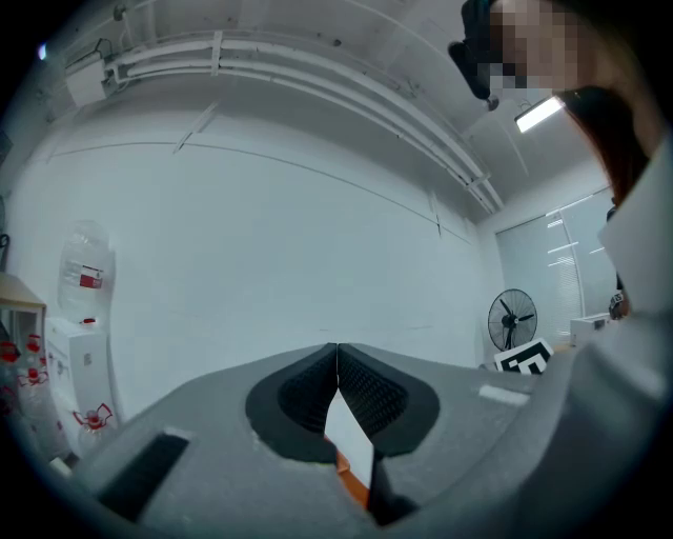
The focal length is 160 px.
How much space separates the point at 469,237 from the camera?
2161mm

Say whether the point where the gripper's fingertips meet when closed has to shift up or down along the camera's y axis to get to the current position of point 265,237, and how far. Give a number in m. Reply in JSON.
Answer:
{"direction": "up", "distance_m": 0.229}

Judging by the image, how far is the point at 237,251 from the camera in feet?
2.614

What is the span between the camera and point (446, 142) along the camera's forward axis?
123.8 centimetres

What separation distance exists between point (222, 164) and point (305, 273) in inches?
38.24

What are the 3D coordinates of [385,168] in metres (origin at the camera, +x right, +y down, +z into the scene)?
(0.536, -1.094, 1.564)

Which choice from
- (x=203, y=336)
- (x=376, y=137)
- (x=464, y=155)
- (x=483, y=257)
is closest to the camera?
(x=203, y=336)

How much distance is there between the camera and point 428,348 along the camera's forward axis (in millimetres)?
1214

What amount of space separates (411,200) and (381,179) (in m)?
0.435

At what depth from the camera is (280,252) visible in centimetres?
89.9

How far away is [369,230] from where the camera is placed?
122.5 cm

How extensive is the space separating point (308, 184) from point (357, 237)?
0.536 m

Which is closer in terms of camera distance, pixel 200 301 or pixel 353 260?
pixel 200 301

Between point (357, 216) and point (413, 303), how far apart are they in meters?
0.863

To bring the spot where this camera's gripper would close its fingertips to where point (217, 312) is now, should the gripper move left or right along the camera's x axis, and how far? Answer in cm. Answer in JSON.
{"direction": "left", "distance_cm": 62.4}

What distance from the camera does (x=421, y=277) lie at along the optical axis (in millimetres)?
1361

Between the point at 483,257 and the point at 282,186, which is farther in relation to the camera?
the point at 483,257

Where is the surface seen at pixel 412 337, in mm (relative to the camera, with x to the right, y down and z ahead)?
(616, 575, 1164)

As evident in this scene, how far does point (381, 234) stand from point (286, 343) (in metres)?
1.053

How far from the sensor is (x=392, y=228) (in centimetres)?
134.7

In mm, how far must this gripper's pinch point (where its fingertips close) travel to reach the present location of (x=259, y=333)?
818

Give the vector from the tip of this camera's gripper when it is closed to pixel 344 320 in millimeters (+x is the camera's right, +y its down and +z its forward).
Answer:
(37, 281, 850)

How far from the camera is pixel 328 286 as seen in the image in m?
0.972

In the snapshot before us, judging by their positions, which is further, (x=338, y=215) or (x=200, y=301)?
(x=338, y=215)

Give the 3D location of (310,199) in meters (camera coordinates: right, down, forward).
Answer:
(-0.188, -0.481, 1.069)

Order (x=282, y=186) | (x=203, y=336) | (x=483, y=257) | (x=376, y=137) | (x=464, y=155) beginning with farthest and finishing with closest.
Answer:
(x=483, y=257), (x=376, y=137), (x=464, y=155), (x=282, y=186), (x=203, y=336)

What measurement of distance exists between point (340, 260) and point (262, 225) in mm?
537
